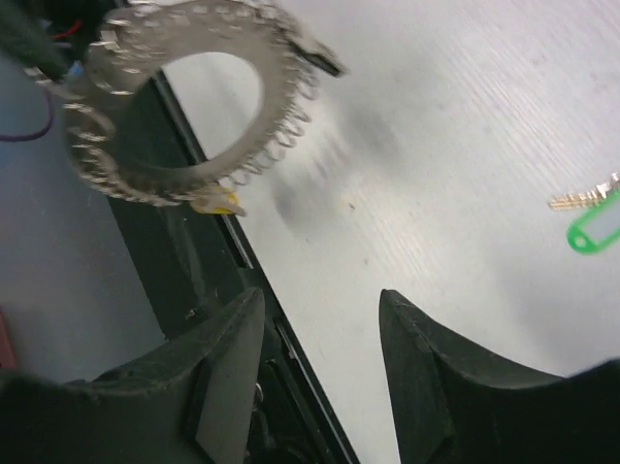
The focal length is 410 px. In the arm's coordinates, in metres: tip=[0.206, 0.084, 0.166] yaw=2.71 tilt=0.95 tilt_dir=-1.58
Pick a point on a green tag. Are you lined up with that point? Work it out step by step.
Green tag: at (611, 219)
Where the gripper would land if lowered vertically: (436, 266)
Error right in the picture ≈ 0.107 m
Error up in the picture ≈ 0.034 m
Picture right, in the arm's axes = (cos(yaw), sin(yaw)) = (cos(2.71), sin(2.71)) = (-0.908, 0.418)
Picture up, in the arm's axes = (-sin(yaw), cos(yaw)) = (-0.418, -0.908)
Move = error right * picture right + error up * picture up = 0.107 * (-0.908, 0.418) + 0.034 * (-0.418, -0.908) = (-0.111, 0.014) m
Target = tip + move = (0.206, 0.084) + (-0.111, 0.014) = (0.095, 0.098) m
Length of the move = sqrt((-0.111)^2 + 0.014^2) = 0.112 m
Lined up (within 0.02 m)? 0.112 >= 0.02, so no
